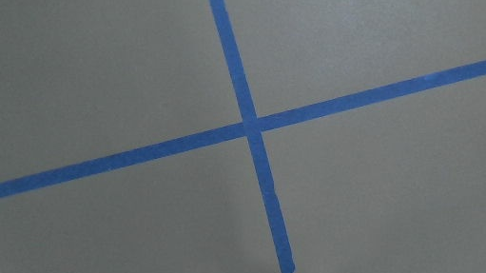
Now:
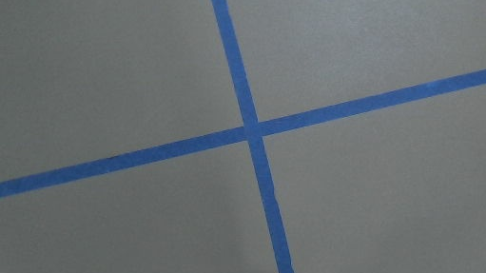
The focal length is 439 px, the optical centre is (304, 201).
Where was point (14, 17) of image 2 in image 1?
[12, 17]
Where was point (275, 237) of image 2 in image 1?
[275, 231]
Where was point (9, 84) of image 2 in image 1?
[10, 84]
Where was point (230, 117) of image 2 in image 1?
[229, 113]
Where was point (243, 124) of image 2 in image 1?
[241, 120]
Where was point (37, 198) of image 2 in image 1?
[40, 196]
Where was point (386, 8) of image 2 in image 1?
[383, 1]
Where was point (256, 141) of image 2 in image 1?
[255, 136]
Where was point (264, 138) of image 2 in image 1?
[264, 133]
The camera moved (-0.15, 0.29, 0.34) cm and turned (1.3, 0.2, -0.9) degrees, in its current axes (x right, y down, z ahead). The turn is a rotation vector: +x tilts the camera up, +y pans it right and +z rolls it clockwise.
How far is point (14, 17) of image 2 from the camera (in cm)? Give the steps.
Match in image 1: (12, 17)
Lens distortion: small
Without the rotation = (12, 17) rotated by (-1.3, -0.2, 0.9) degrees = (15, 24)
Disparity in y = 24 - 17 = 7 px, too small to triangulate
Estimated depth ≈ 29.4 cm
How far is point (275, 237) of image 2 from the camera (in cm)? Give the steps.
Match in image 1: (275, 231)
Lens distortion: small
Without the rotation = (275, 231) rotated by (-1.3, -0.2, 0.9) degrees = (273, 241)
Disparity in y = 241 - 237 = 4 px, too small to triangulate
Estimated depth ≈ 29.0 cm
